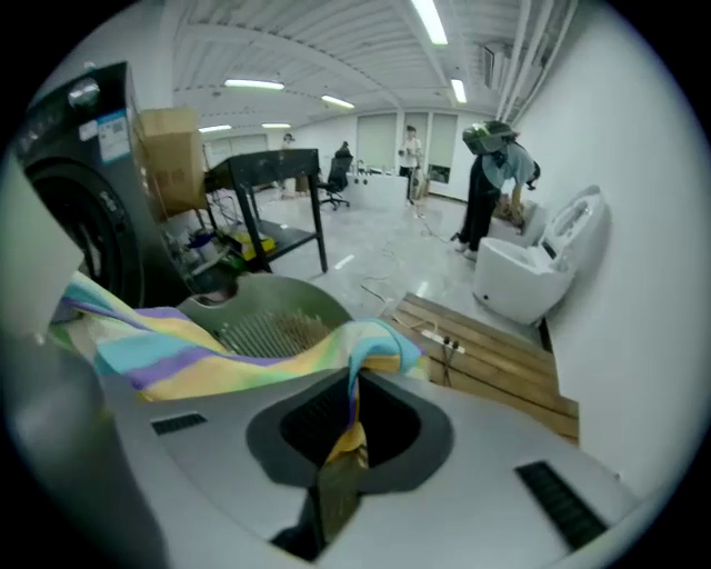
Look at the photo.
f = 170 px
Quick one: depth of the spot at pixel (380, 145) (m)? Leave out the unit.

3.92

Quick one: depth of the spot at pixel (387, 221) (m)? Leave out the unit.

2.32

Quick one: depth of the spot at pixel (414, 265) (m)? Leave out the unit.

1.44

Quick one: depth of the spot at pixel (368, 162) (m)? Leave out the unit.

4.29

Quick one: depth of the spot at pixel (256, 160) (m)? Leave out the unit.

0.55

